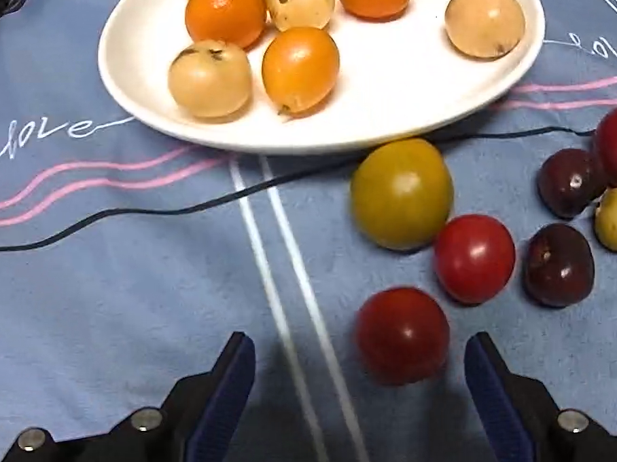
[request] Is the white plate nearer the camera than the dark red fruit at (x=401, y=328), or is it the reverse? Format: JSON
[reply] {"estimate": "dark red fruit"}
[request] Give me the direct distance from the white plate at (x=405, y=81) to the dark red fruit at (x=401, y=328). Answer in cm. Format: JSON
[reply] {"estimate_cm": 12.8}
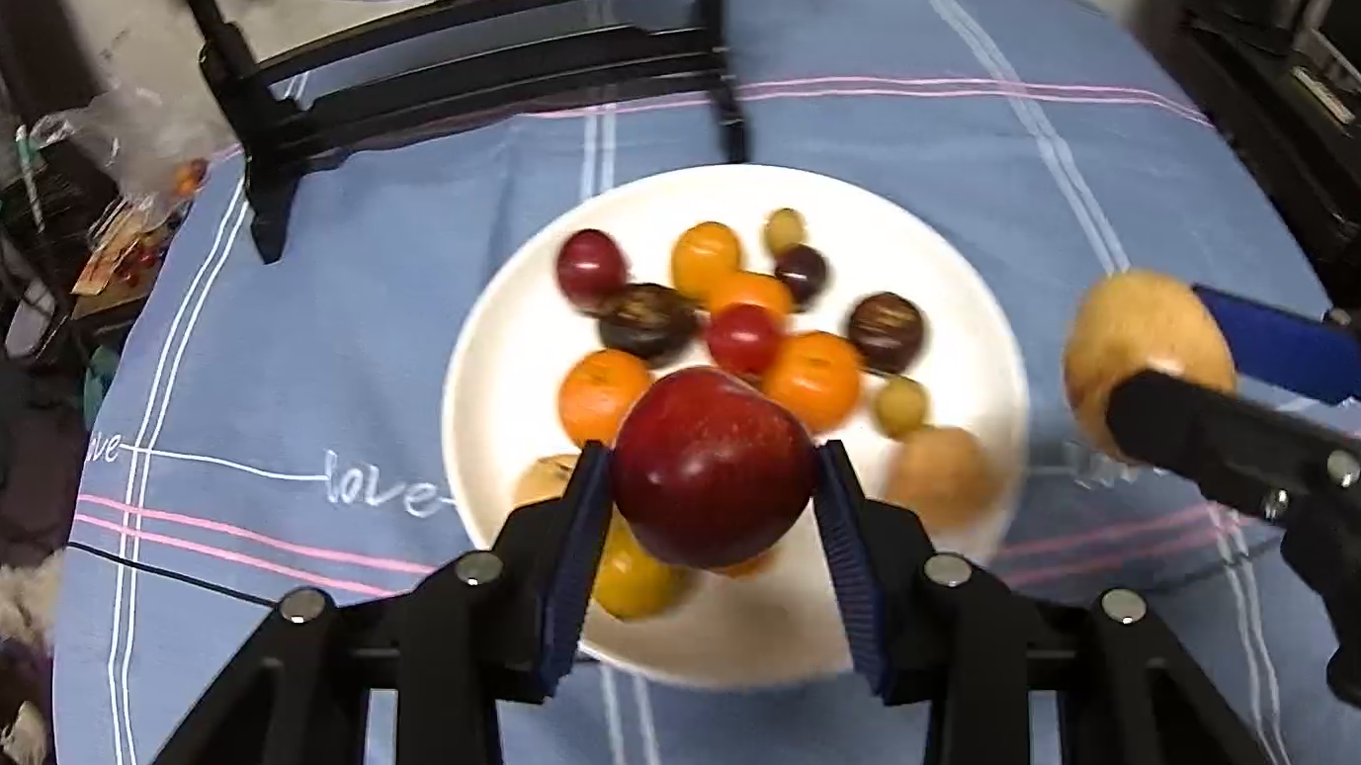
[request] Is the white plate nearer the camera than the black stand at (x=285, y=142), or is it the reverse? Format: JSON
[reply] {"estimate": "white plate"}
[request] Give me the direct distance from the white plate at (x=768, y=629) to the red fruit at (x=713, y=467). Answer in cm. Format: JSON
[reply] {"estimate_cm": 14.1}
